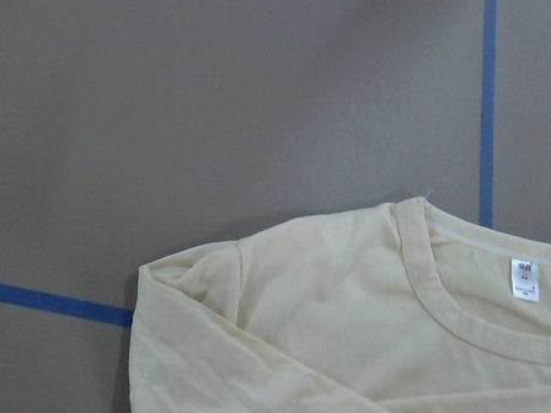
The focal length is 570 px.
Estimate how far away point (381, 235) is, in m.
0.370
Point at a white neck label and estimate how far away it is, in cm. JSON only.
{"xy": [524, 271], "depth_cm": 37.9}
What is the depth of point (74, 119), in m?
0.358
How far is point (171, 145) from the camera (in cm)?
36.5
